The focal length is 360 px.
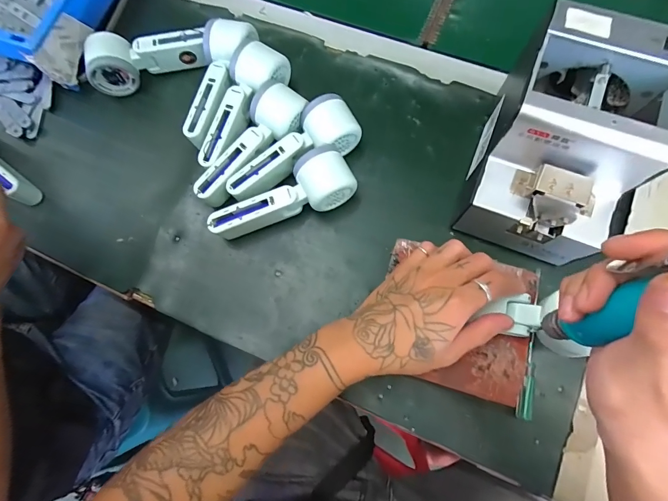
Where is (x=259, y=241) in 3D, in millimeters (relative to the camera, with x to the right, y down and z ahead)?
(-90, -10, 431)

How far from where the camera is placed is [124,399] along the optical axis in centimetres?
59.1

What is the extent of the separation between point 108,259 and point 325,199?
0.979 ft

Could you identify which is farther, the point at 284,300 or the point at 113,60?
the point at 113,60

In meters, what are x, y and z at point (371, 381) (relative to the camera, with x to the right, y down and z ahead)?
(0.040, 0.138, 0.375)

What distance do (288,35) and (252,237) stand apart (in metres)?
0.29

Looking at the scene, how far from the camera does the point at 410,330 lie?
29.0 cm

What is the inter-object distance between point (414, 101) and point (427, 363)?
33.2 centimetres

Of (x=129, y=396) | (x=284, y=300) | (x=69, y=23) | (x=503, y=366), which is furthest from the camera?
(x=129, y=396)

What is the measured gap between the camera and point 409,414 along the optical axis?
1.221 feet

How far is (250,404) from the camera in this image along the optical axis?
11.77 inches

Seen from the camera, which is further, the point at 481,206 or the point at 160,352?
the point at 160,352

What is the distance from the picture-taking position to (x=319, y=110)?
40.1 cm

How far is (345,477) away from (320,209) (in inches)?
14.25

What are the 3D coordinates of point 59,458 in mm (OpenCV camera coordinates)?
(-389, 294, 506)

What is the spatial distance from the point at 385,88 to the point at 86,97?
415mm

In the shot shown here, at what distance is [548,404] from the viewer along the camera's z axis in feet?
1.18

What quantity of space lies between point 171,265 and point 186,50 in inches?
11.26

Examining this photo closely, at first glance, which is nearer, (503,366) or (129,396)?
(503,366)

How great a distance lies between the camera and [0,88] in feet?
1.65

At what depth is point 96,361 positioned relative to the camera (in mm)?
562

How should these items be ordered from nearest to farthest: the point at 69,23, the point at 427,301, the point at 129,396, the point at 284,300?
the point at 427,301 → the point at 284,300 → the point at 69,23 → the point at 129,396

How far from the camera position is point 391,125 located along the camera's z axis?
454mm
